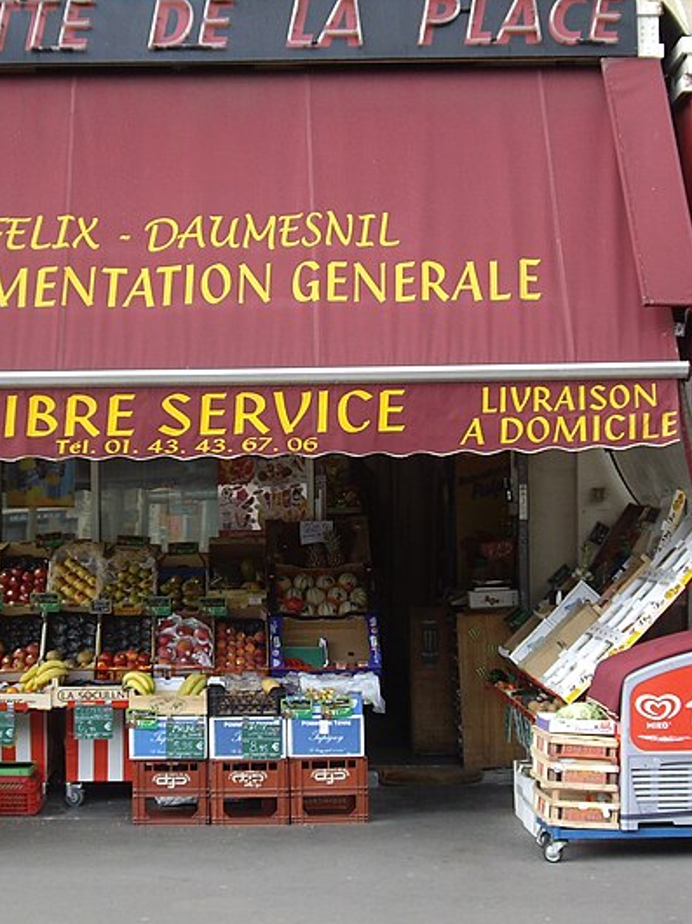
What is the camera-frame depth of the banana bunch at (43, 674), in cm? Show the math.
Edge pixels: (18, 688), (67, 664)
Actual size parallel to the image plane ≈ 34.5 cm
Apparent size = √((67 − 18)² + (688 − 664)²) = 55 px
Focal length ≈ 1490 px
Depth = focal length × actual size ÷ apparent size = 1490 × 34.5 ÷ 55 = 934.6 cm
